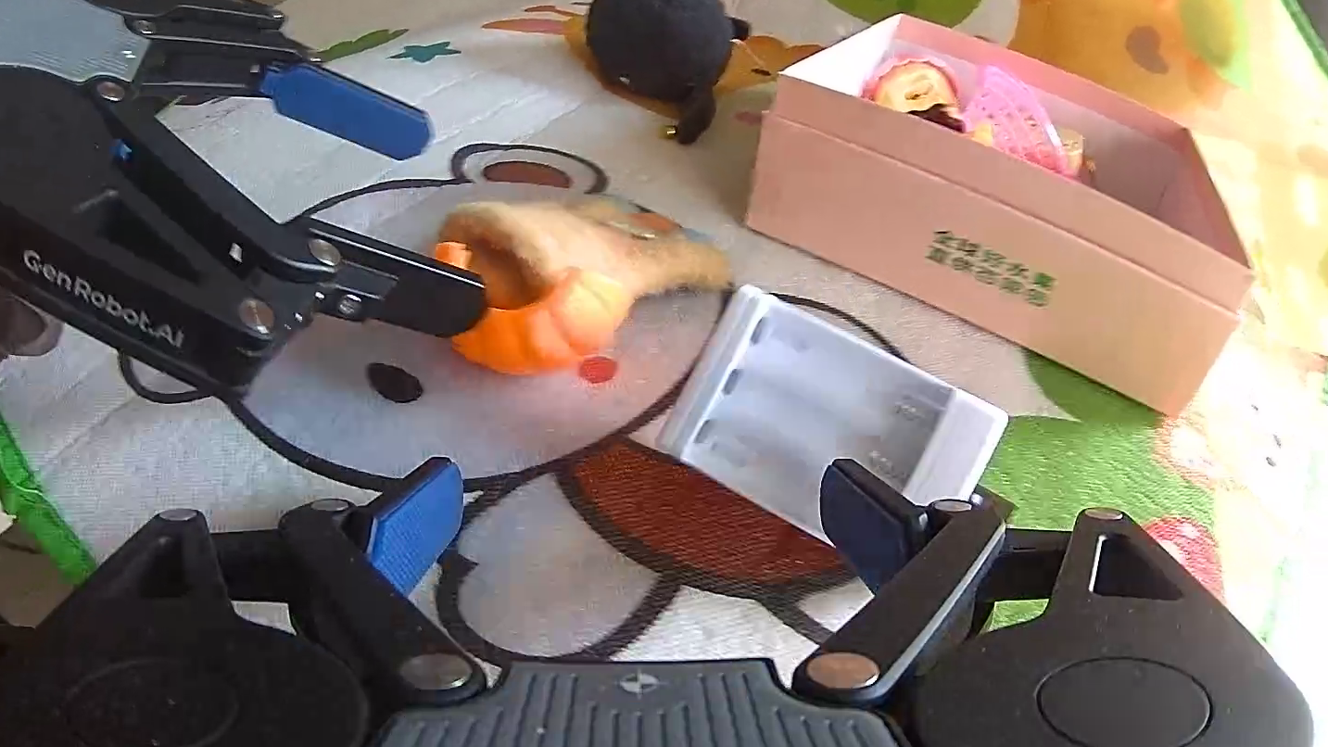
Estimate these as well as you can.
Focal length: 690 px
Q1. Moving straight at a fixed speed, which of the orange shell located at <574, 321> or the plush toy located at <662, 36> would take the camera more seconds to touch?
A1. The plush toy

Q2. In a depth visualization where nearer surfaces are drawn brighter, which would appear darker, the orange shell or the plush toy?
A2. The plush toy

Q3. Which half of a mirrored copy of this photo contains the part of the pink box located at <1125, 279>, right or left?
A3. Left

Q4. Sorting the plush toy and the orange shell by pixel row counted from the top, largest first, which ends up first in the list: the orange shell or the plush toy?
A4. The orange shell

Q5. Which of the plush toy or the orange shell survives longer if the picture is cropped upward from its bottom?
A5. The plush toy

